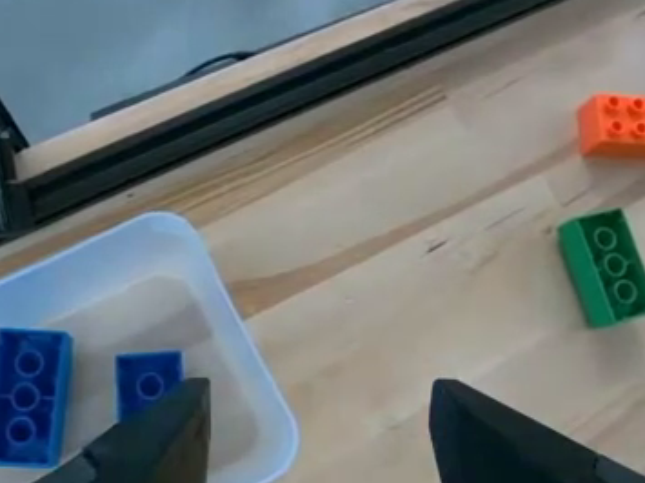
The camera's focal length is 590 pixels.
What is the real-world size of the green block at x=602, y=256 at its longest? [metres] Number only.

0.065

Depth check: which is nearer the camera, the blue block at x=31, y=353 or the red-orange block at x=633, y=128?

blue block

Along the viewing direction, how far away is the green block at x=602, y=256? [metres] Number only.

0.341

